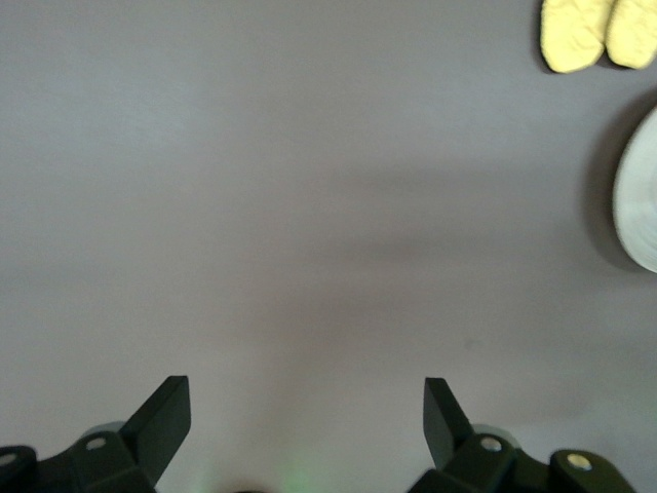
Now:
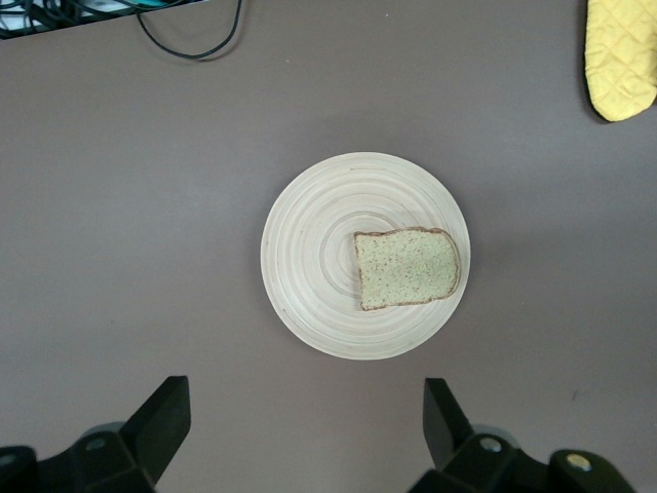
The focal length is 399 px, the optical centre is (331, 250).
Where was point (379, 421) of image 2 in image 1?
[274, 355]
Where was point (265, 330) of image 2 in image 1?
[154, 244]
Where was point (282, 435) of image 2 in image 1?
[164, 364]
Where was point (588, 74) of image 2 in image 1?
[544, 13]
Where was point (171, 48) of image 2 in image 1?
out of view
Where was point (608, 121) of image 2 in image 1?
[552, 71]
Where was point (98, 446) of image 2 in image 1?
on the gripper
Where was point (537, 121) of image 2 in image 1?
[485, 55]
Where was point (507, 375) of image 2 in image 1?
[410, 319]
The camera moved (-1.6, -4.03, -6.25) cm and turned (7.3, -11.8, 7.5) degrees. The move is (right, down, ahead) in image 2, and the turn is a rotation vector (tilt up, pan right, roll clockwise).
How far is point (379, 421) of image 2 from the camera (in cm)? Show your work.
Match in image 1: (274, 355)
Lens distortion: small
Without the rotation = (274, 355) rotated by (-7.3, 11.8, -7.5) degrees = (374, 412)
Disparity in y = 412 - 421 = -9 px, too small to triangulate
Estimated depth ≈ 64.8 cm
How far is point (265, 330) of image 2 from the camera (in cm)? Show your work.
Match in image 1: (154, 244)
Lens distortion: small
Without the rotation = (154, 244) rotated by (-7.3, 11.8, -7.5) degrees = (248, 311)
Disparity in y = 311 - 330 = -19 px
Pixels from centre = 311 - 250 = 61 px
Depth = (focal length × move down - pixels from centre × move ahead) / disparity = (399 × (-4.03) - 61 × (-6.25)) / (-19) = (-1607.97 - (-381.25)) / (-19) = -1226.72 / (-19) = 64.6 cm
